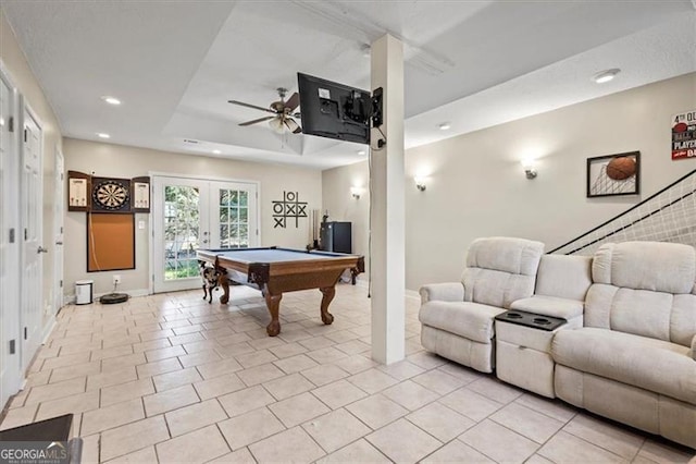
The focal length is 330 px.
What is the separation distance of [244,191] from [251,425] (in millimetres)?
5546

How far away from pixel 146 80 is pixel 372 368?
3399 mm

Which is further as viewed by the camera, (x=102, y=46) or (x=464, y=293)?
(x=464, y=293)

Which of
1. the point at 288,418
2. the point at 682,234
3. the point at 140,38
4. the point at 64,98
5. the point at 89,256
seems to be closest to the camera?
the point at 288,418

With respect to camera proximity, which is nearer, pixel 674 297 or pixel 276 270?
pixel 674 297

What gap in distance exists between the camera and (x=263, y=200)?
715cm

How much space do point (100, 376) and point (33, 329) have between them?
36.6 inches

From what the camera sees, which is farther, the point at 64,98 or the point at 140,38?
the point at 64,98

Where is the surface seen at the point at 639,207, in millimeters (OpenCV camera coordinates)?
(2899, -243, 3271)

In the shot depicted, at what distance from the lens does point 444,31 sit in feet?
8.57

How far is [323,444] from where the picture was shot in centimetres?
181

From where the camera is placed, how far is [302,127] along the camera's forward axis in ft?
8.50

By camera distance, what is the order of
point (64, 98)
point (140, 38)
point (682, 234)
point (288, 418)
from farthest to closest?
point (64, 98) > point (682, 234) > point (140, 38) > point (288, 418)

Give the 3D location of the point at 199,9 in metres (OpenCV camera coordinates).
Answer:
(-0.99, -1.48, 2.19)

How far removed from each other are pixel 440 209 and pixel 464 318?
2.71 m

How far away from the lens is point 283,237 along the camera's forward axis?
24.3 ft

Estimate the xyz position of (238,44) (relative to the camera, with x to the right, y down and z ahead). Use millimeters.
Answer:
(-946, -1624, 2852)

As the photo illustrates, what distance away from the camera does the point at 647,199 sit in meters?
3.15

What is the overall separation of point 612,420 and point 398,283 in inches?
64.2

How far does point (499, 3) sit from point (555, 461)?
283 centimetres

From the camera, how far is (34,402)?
224cm

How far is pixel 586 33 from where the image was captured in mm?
2465

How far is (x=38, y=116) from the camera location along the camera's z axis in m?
3.20
